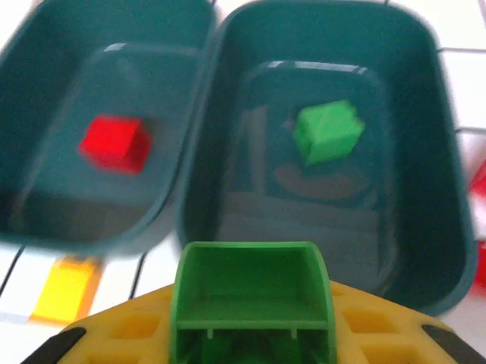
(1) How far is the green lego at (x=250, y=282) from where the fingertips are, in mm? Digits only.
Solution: 4
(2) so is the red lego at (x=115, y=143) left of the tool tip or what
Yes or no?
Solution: yes
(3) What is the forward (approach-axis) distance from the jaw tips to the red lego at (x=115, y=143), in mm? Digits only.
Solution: 153
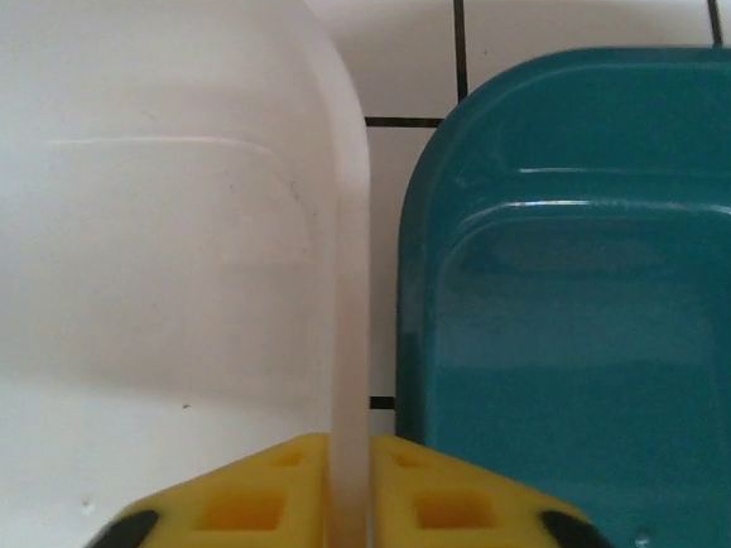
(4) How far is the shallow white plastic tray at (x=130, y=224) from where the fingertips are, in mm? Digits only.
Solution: 119
